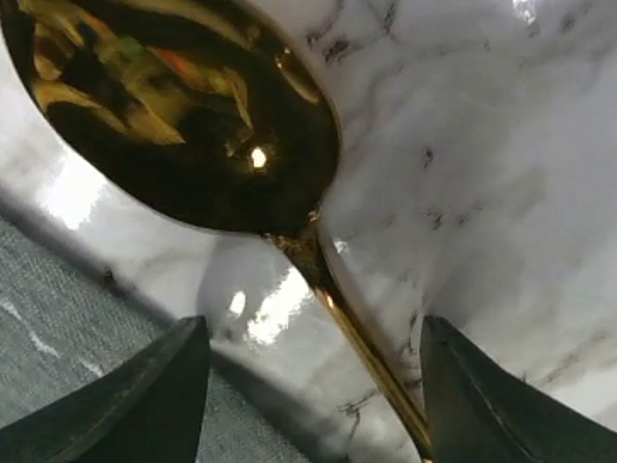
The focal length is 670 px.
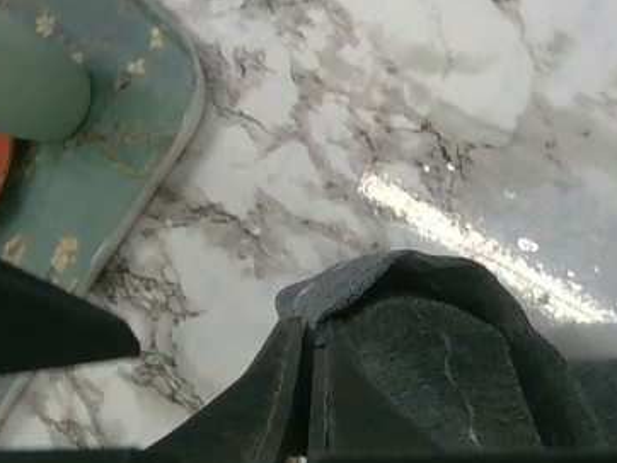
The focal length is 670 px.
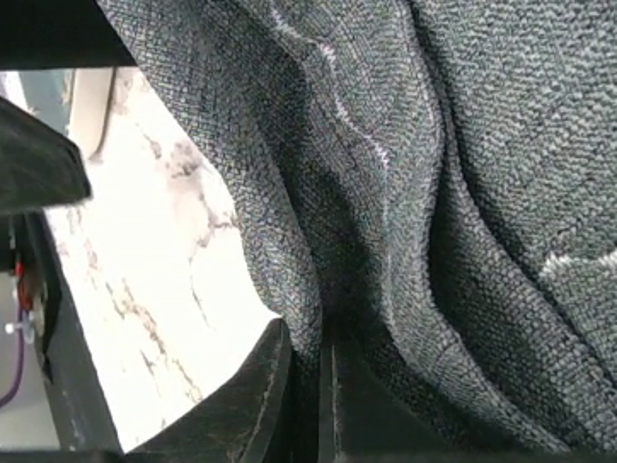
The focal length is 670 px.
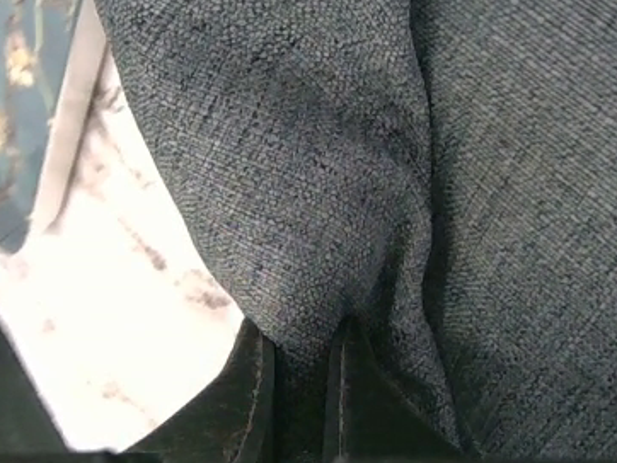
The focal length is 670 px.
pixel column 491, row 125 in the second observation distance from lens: 286 millimetres
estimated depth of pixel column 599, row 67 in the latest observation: 107 millimetres
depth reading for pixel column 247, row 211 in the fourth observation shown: 119 millimetres
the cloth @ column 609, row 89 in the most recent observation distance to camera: 107 millimetres
